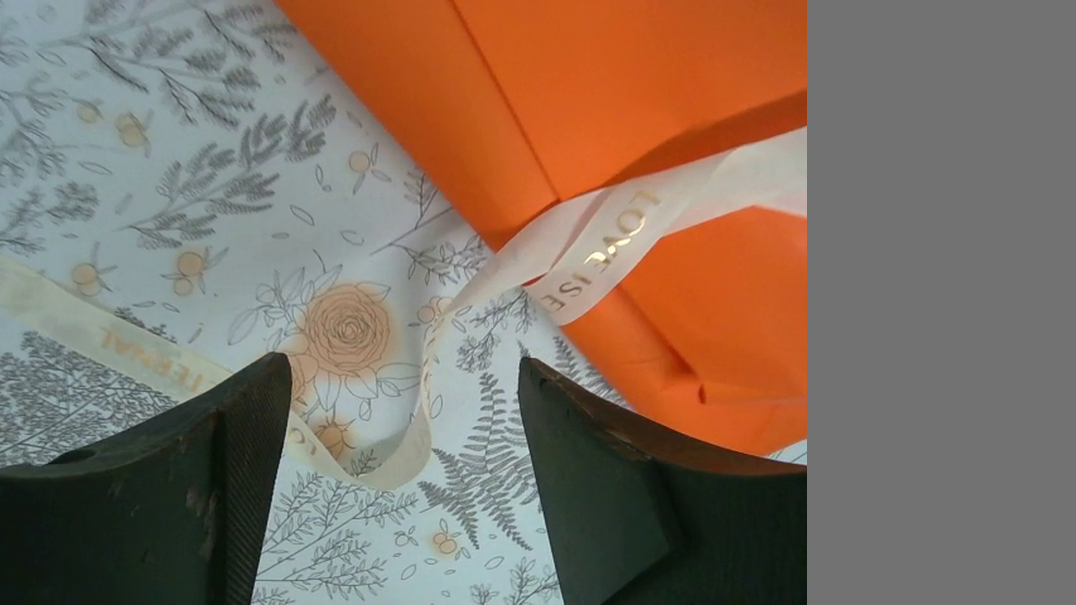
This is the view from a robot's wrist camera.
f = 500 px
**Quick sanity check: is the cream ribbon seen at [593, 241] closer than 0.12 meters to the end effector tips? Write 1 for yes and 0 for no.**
1

